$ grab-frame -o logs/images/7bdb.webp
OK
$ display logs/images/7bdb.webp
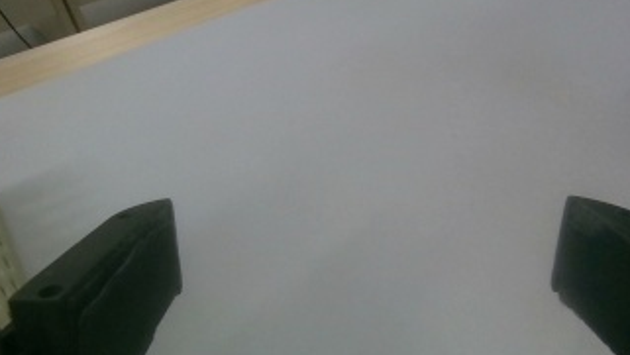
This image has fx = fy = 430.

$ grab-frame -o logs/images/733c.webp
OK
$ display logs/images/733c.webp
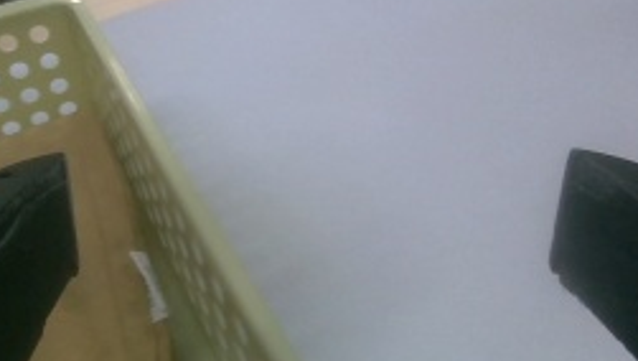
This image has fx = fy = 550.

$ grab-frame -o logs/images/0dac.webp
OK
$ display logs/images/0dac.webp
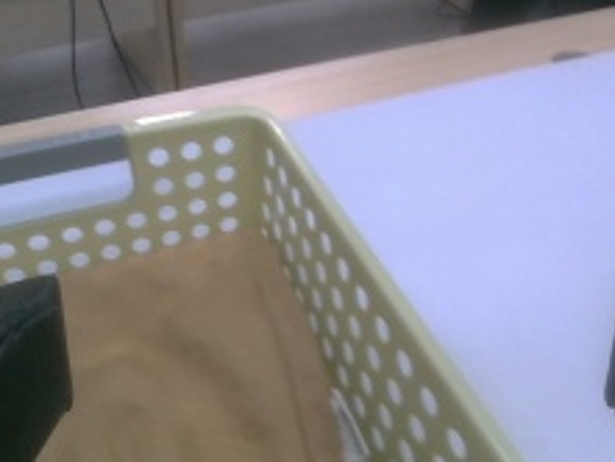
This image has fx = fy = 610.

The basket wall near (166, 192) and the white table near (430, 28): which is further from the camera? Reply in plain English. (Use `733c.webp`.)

The white table sits farther back.

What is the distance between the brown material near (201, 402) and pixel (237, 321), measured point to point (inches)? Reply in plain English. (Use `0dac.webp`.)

~1.5 inches

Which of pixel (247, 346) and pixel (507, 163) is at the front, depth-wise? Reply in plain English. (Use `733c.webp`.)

Pixel (247, 346).

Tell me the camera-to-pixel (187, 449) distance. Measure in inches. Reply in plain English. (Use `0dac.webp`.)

Maybe 8.6 inches.

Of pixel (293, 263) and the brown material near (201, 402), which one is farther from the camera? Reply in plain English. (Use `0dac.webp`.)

The more distant is pixel (293, 263).

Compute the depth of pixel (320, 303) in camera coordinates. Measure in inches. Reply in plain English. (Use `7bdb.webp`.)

It's 8.4 inches away.

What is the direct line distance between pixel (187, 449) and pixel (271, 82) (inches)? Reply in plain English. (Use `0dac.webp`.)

Roughly 13.8 inches.

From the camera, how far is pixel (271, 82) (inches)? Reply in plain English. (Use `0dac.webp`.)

I'd say 19.8 inches.

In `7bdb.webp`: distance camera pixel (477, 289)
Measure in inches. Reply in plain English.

Estimated at 8.6 inches.

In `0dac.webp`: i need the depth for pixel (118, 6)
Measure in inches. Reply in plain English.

Approximately 54.5 inches.

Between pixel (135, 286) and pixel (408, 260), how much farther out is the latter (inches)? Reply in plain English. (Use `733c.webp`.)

Pixel (408, 260) sits 2.1 inches further back.

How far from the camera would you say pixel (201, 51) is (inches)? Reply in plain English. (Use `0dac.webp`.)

Estimated at 68.7 inches.

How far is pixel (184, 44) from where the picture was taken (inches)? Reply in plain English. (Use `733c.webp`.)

I'd say 14.1 inches.

